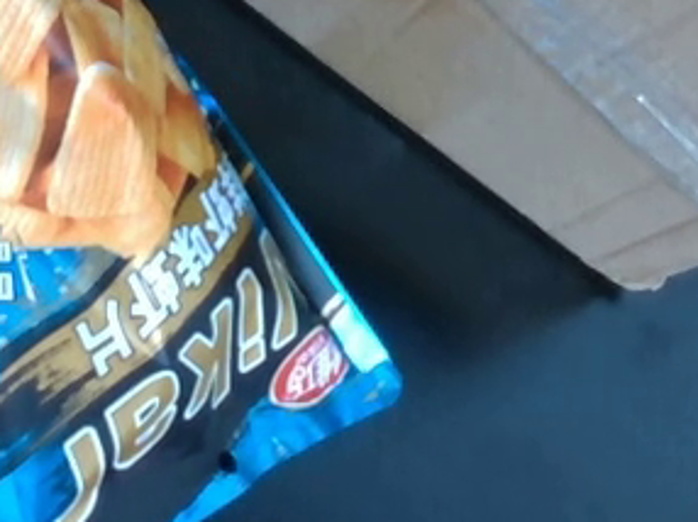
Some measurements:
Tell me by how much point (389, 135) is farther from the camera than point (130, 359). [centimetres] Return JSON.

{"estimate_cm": 11.5}

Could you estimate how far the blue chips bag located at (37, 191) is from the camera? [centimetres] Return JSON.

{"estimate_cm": 43.8}

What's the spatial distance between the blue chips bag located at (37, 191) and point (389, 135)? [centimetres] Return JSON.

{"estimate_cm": 15.1}

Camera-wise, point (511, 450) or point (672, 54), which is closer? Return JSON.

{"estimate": "point (672, 54)"}

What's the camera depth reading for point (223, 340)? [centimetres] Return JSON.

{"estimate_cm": 44.7}

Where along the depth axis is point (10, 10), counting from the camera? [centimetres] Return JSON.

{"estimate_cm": 42.4}

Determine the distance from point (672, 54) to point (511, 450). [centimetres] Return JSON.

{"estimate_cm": 17.1}

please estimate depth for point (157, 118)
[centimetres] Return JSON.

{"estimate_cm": 44.4}

